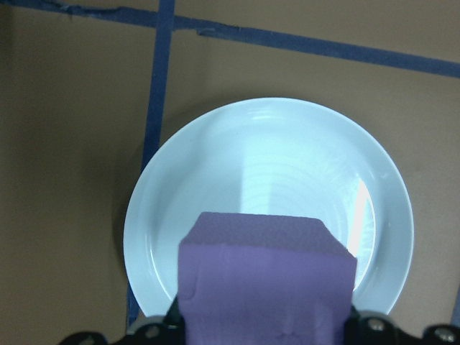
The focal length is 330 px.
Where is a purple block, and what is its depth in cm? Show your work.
Pixel: (266, 284)
Edge pixels: (178, 278), (353, 278)
Apparent size = 353 - 178 = 175 px
Physical size ≈ 6.2 cm
Distance = focal length × physical size / apparent size = 330 × 6.2 / 175 = 11.7 cm
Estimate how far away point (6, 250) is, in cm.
22.6
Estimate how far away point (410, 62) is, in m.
0.225
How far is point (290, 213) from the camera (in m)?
0.232
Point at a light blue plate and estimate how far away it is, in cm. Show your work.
Pixel: (273, 159)
Edge pixels: (127, 207), (411, 205)
Apparent size = √((411 - 127)² + (207 - 205)²) = 284 px
Physical size ≈ 18.9 cm
Distance = focal length × physical size / apparent size = 330 × 18.9 / 284 = 22.0 cm
